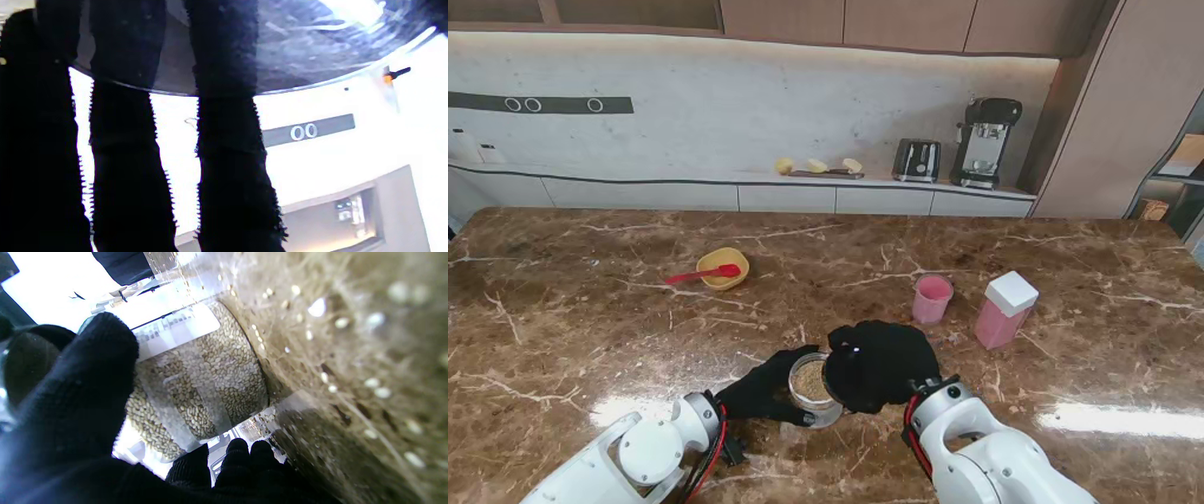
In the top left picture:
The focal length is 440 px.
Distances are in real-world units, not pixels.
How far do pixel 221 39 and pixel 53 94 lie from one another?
0.043m

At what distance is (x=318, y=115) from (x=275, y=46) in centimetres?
81.2

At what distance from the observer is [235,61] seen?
0.383 feet

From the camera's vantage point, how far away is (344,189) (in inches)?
36.40

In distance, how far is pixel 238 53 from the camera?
11.3 cm

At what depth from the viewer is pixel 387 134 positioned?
1033mm

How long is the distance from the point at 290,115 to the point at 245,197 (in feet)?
2.488

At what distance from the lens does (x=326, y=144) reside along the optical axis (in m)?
0.906

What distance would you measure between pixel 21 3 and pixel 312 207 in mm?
644

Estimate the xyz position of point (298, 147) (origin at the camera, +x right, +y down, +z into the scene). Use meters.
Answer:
(0.138, 0.038, 0.868)

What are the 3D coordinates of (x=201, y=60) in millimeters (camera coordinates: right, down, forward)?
(-6, -17, 114)

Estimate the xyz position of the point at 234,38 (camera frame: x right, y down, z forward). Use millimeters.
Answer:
(2, -21, 106)

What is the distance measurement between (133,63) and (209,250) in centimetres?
5.3

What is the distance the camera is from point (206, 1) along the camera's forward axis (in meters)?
0.092

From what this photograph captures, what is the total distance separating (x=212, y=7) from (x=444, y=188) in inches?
47.54

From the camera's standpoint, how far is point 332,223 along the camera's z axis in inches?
35.33

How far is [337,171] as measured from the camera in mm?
916

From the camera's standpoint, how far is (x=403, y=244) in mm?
1030
